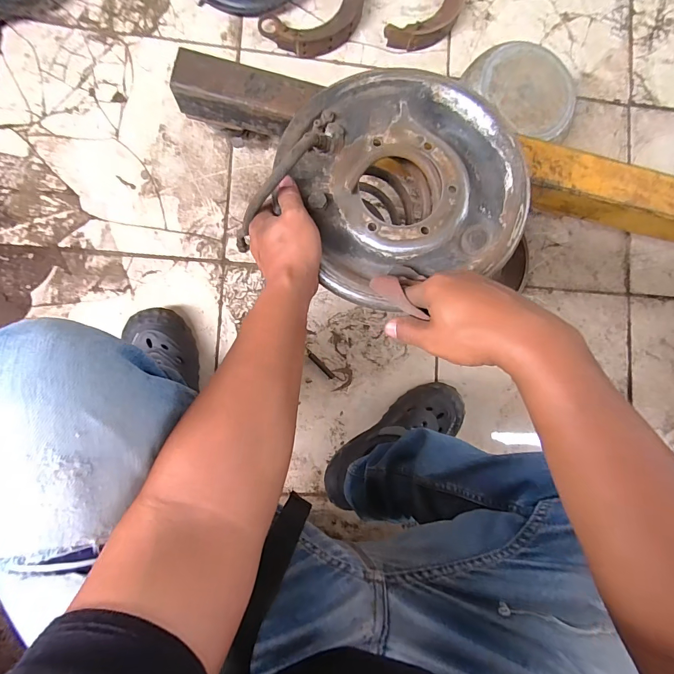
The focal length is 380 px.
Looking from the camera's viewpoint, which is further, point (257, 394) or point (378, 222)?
point (378, 222)

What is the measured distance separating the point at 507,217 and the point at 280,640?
1.441 ft

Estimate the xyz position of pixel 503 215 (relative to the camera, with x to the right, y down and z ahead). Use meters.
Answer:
(0.178, -0.131, 0.403)

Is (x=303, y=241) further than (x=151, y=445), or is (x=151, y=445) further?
(x=303, y=241)

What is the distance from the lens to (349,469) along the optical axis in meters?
0.58

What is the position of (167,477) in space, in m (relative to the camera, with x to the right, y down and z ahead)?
(-0.100, 0.083, 0.223)

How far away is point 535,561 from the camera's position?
1.110 feet

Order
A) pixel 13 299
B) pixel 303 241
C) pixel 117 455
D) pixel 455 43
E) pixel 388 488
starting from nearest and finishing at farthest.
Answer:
1. pixel 117 455
2. pixel 303 241
3. pixel 388 488
4. pixel 13 299
5. pixel 455 43

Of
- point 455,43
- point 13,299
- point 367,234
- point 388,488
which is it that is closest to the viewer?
point 367,234

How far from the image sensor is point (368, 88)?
1.362ft

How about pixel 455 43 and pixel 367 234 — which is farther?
pixel 455 43

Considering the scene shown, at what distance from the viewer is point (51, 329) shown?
231mm

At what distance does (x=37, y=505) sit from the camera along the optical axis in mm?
198

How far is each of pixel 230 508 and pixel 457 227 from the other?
0.34 metres

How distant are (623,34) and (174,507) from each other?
1.14 metres

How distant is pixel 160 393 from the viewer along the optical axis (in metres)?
0.26

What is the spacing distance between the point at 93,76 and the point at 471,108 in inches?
25.99

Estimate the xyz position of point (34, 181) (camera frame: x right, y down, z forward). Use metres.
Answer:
(-0.517, -0.266, 0.643)

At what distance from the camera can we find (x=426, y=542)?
15.40 inches

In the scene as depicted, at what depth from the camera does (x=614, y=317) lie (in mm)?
756

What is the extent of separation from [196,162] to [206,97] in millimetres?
159

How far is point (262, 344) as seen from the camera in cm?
28.9

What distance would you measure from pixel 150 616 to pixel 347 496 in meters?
0.43
